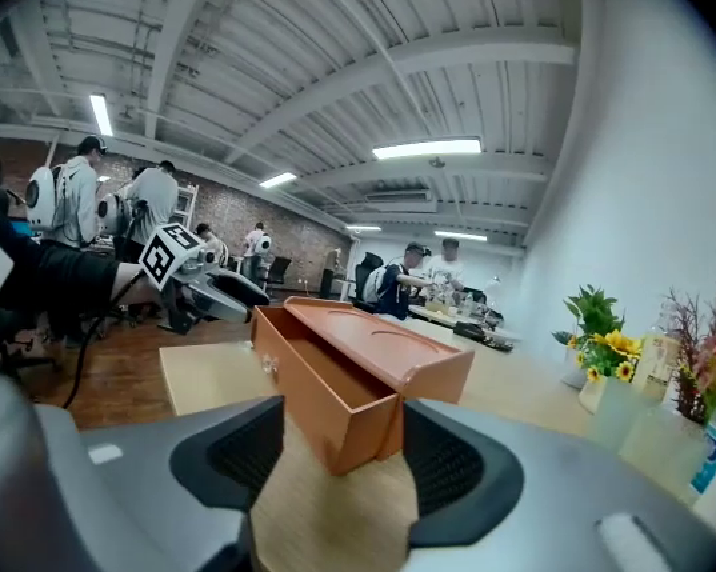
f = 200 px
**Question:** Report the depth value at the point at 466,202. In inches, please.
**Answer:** I'd say 160.8 in.

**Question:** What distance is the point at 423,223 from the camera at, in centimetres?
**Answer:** Approximately 504.9 cm.

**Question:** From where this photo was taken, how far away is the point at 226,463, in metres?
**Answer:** It's 0.058 m away.

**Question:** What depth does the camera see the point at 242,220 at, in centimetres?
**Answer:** 450.7 cm, roughly.

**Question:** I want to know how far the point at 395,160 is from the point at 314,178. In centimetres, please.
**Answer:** Looks like 201.9 cm.

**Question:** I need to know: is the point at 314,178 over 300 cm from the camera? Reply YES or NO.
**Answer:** YES

